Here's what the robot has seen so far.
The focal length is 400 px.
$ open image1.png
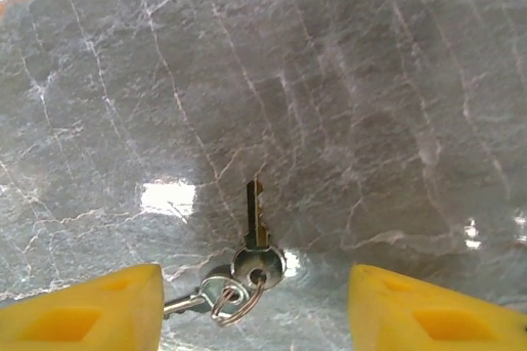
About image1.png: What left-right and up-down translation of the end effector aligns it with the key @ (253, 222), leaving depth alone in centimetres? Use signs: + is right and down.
(-0.1, -0.8)
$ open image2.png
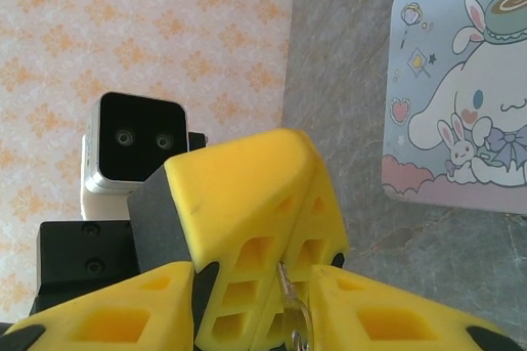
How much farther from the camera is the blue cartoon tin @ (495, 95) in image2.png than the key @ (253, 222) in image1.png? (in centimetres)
5.9
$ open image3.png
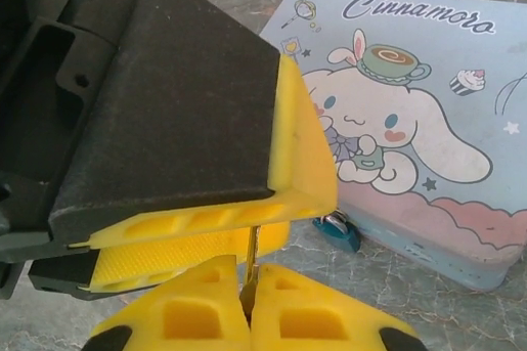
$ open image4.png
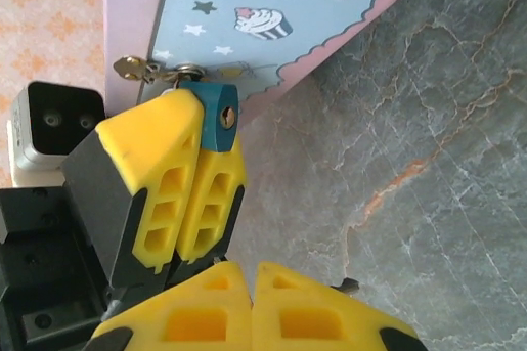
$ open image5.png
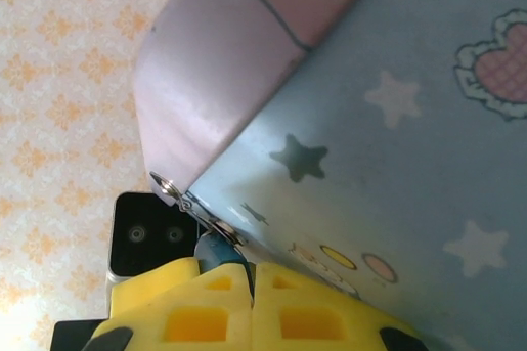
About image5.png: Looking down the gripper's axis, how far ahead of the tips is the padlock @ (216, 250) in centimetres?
1.6
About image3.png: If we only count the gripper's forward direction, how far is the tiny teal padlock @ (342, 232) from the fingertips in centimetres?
10.7
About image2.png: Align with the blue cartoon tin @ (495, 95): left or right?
right
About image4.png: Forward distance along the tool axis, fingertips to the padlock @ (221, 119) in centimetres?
6.2
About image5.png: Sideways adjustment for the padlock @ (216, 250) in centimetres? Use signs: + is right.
-1.1
